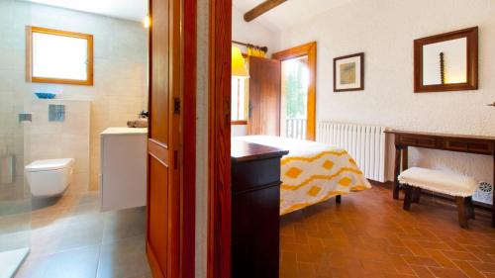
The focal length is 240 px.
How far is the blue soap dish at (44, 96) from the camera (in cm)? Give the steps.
Endpoints: (34, 94), (56, 94)
Physical size ≈ 26.1 cm
Size in the image = 56 − 34 = 22 px
Depth = focal length × physical size ÷ size in the image = 240 × 26.1 ÷ 22 = 284.7 cm
